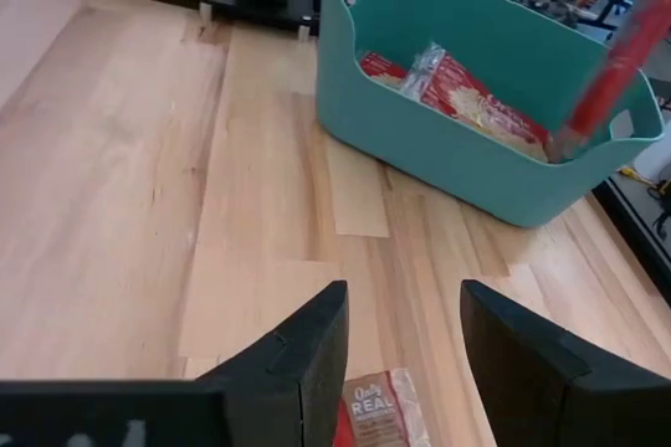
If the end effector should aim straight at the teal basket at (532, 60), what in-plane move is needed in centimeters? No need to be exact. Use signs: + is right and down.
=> [15, -7]
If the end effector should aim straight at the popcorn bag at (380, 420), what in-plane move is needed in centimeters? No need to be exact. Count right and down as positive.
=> [-1, 11]
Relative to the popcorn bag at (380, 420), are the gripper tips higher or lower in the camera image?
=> higher
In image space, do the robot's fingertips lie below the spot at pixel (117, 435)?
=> no
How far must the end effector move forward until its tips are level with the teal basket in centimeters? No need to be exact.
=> 35
